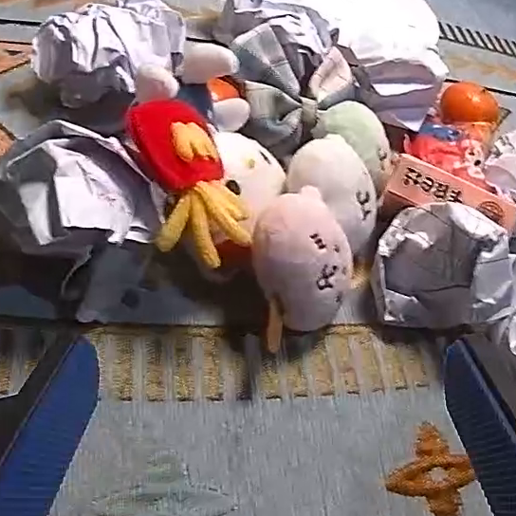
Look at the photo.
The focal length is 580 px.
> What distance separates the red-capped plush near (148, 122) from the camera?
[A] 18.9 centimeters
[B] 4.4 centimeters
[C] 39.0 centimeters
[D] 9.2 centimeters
[A]
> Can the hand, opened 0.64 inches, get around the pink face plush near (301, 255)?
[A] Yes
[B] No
[B]
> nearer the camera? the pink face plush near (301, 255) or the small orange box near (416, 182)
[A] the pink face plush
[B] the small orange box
[A]
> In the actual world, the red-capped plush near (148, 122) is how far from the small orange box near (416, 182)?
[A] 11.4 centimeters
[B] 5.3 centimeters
[A]
